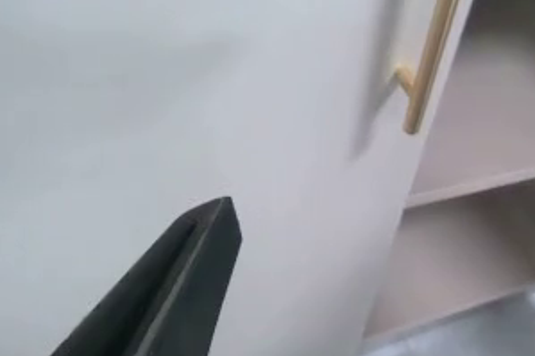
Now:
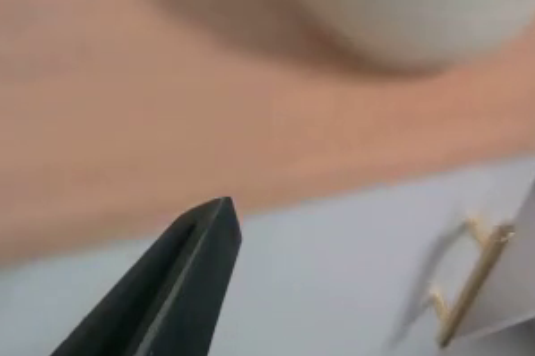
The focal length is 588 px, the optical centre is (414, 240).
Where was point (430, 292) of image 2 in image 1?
[396, 62]
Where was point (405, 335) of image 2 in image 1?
[368, 136]
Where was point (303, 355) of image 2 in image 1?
[242, 126]
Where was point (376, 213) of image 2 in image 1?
out of view
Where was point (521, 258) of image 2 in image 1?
[507, 120]
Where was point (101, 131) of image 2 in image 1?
out of view
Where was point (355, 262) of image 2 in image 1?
out of view
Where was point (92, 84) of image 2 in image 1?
out of view
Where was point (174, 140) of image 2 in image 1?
out of view
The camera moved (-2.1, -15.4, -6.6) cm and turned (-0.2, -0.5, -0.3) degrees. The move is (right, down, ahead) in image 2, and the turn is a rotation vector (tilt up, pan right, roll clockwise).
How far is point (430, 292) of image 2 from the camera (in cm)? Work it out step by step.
Same point in image 1: (396, 62)
Lens distortion: small
Without the rotation = (396, 62) rotated by (0.2, 0.5, 0.3) degrees = (402, 60)
Shift in y = 60 - 292 = -232 px
Pixels from centre = 60 - 240 = -180 px
Depth = (focal length * move down - pixels from centre * move ahead) / shift = (588 * (-15.4) - (-180) * (-6.6)) / (-232) = (-9055.2 - 1188) / (-232) = -10243.2 / (-232) = 44.2 cm
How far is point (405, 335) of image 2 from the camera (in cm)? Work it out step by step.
Same point in image 1: (368, 136)
Lens distortion: small
Without the rotation = (368, 136) rotated by (0.2, 0.5, 0.3) degrees = (374, 134)
Shift in y = 134 - 335 = -201 px
Pixels from centre = 134 - 240 = -106 px
Depth = (focal length * move down - pixels from centre * move ahead) / shift = (588 * (-15.4) - (-106) * (-6.6)) / (-201) = (-9055.2 - 699.6) / (-201) = -9754.8 / (-201) = 48.5 cm
